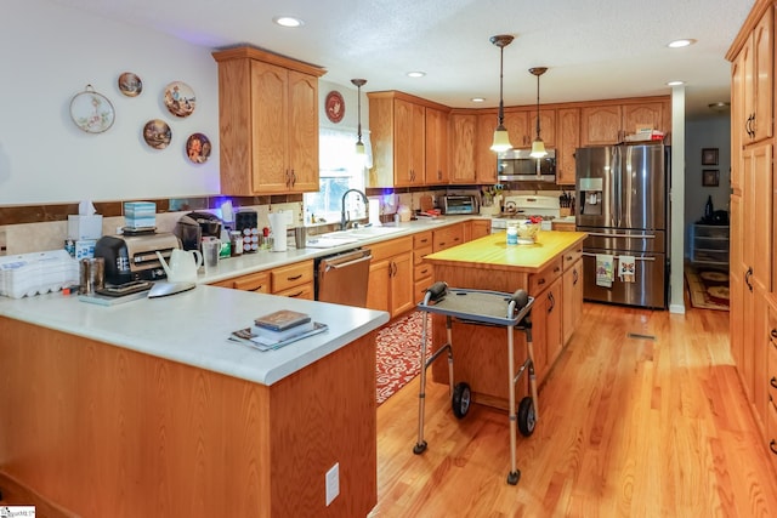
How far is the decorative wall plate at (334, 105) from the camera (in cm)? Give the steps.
Opposite edges: (334, 90), (334, 123)
Actual size ≈ 30.6 cm
Apparent size = 123 - 90 = 33 px
Focal length ≈ 540 px
Distance = focal length · actual size / apparent size = 540 · 30.6 / 33 = 500.7 cm
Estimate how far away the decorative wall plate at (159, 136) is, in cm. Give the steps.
Opposite edges: (156, 118), (156, 149)
Actual size ≈ 18.9 cm
Apparent size = 149 - 118 = 31 px
Distance = focal length · actual size / apparent size = 540 · 18.9 / 31 = 329.2 cm
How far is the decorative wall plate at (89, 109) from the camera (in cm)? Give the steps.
Opposite edges: (74, 94), (109, 129)
Actual size ≈ 26.5 cm
Apparent size = √((109 - 74)² + (129 - 94)²) = 49 px
Distance = focal length · actual size / apparent size = 540 · 26.5 / 49 = 292.0 cm
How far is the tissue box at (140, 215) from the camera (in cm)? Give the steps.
Opposite edges: (124, 215), (156, 215)
Actual size ≈ 16.8 cm
Apparent size = 156 - 124 = 32 px
Distance = focal length · actual size / apparent size = 540 · 16.8 / 32 = 283.5 cm
